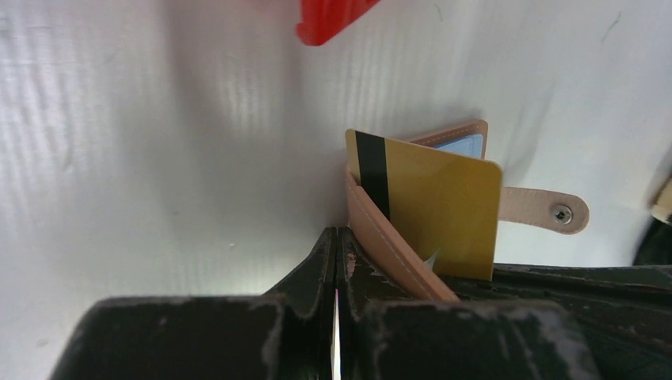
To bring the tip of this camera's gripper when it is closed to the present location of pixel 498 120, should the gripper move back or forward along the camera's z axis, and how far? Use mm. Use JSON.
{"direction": "forward", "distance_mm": 24}

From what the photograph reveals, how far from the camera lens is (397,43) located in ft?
0.423

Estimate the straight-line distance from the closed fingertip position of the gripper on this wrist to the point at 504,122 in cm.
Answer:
10.5

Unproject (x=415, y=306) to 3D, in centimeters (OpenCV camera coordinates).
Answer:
(0.7, 1.1, 3.3)

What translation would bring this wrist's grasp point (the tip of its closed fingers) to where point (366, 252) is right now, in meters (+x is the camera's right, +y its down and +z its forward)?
(0.010, 0.002, -0.033)

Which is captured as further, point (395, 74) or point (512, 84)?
point (512, 84)

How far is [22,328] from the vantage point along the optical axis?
0.107 metres

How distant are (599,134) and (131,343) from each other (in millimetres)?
280

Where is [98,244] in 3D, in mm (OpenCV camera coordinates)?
(-77, 17, 108)

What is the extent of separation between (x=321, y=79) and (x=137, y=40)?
5.6cm

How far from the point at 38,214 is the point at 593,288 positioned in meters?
0.148

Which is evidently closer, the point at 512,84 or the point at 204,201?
the point at 204,201

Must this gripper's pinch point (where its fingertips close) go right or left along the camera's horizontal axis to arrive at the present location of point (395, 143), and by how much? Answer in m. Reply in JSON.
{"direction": "right", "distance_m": 0.019}

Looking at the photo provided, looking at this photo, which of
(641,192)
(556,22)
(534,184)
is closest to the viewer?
(556,22)

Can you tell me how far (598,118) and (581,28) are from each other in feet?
0.231

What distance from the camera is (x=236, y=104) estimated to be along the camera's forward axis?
11.0cm

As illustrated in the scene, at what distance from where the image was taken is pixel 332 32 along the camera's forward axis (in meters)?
0.085

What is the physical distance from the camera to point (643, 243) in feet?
1.167

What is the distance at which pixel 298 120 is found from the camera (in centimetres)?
12.3

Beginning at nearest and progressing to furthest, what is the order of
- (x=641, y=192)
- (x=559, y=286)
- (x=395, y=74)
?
(x=559, y=286) → (x=395, y=74) → (x=641, y=192)

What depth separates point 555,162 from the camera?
215 millimetres

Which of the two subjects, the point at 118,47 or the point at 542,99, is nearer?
the point at 118,47

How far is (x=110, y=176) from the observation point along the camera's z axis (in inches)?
4.00

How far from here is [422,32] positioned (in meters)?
0.132

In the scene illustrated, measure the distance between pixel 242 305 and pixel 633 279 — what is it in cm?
8.9

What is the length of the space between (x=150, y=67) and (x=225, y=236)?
0.062 meters

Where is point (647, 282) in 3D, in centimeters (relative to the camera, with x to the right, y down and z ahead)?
(6.8, 2.0, 7.5)
